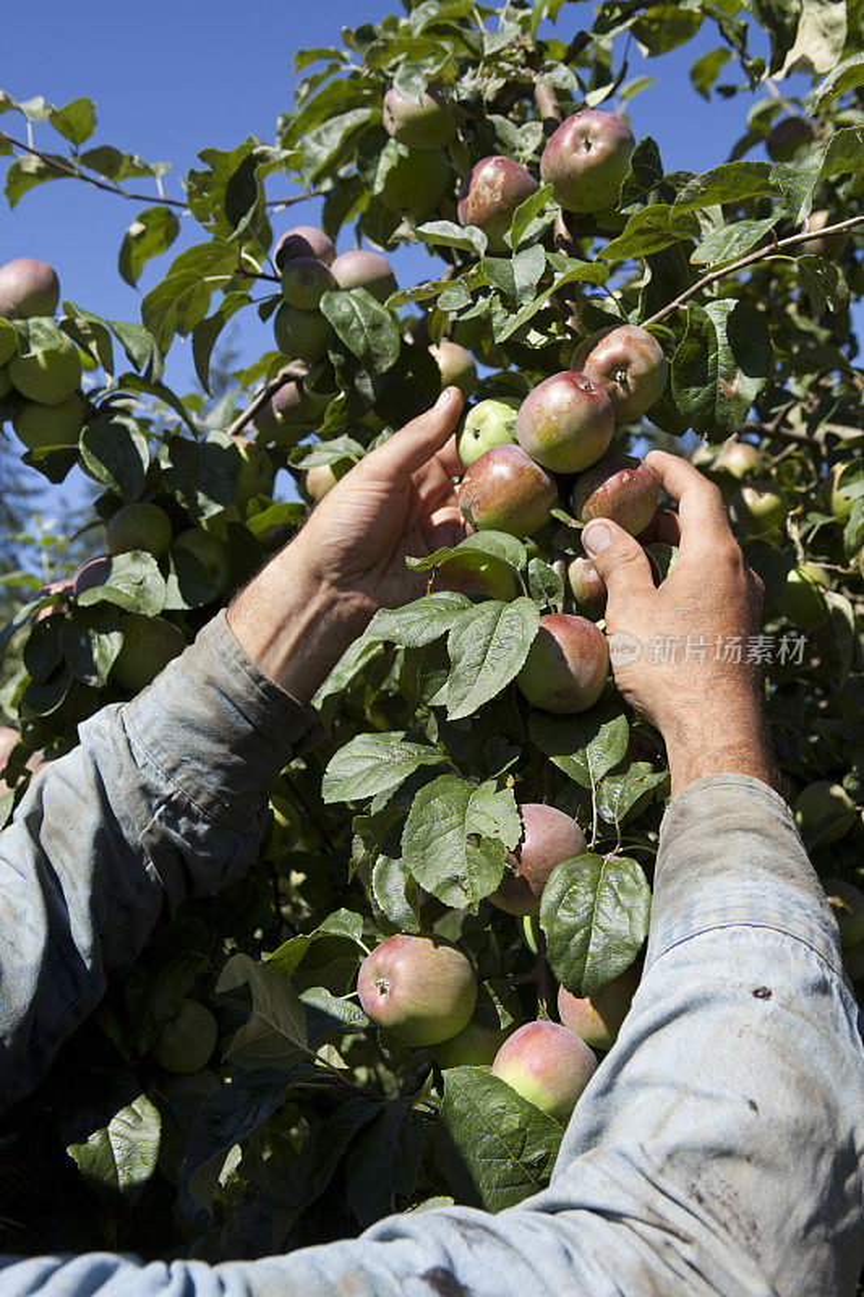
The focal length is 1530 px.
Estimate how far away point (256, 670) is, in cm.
91.4
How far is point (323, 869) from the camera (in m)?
1.11
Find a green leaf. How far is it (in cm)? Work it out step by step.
Position in the image: (594, 920)
Endpoints: (576, 994), (608, 856)
Size in pixels = √((608 − 576)² + (994 − 856)²) = 142 px
Actual size ≈ 6.8 cm
Depth = focal length × actual size ÷ size in pixels = 1530 × 6.8 ÷ 142 = 73.3 cm
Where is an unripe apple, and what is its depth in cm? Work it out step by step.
Position in the image: (417, 989)
Endpoints: (360, 970), (472, 1009)
Size in pixels = √((472 − 360)² + (1009 − 970)²) = 119 px
Actual size ≈ 6.2 cm
Depth = focal length × actual size ÷ size in pixels = 1530 × 6.2 ÷ 119 = 79.7 cm
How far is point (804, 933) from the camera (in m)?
0.66
